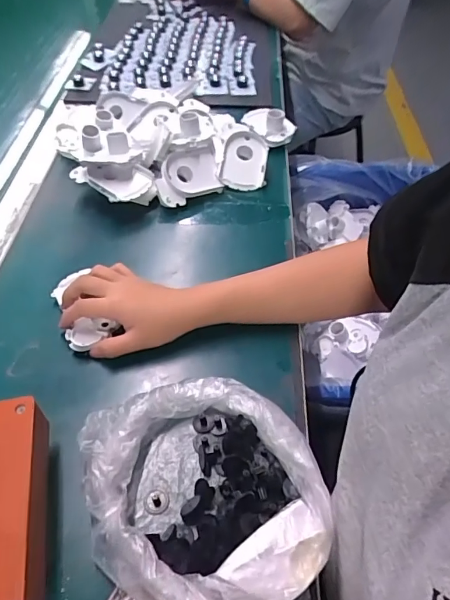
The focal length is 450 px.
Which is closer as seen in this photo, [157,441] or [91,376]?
[157,441]

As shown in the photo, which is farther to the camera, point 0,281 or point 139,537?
point 0,281

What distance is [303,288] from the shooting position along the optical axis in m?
0.458

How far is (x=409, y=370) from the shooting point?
0.286 m

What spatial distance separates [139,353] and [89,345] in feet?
0.164

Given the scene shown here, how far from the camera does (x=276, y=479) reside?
14.41 inches

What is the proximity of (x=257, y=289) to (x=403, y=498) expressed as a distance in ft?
0.775

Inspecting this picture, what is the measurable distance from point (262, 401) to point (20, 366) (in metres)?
0.238

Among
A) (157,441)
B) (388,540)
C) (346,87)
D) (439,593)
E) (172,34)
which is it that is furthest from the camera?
(346,87)

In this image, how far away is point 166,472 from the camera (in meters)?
0.384

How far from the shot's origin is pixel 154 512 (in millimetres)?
363

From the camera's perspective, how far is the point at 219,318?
46.1 centimetres

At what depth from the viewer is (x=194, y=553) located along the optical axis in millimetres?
328

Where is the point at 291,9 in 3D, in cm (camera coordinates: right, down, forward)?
(13.2, -57.7, 89.6)

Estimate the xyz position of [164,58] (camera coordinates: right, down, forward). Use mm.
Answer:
(-110, -435, 813)

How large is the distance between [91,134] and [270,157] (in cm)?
24.5

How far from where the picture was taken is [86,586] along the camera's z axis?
33.6 centimetres

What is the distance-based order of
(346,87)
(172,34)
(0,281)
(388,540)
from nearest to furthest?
(388,540) → (0,281) → (172,34) → (346,87)

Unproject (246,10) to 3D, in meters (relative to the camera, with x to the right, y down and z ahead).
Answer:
(0.042, -0.569, 0.888)

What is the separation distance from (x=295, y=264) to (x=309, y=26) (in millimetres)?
742

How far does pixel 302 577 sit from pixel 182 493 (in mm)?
114

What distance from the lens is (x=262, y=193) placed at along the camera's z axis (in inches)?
24.05

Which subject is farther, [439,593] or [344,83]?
[344,83]
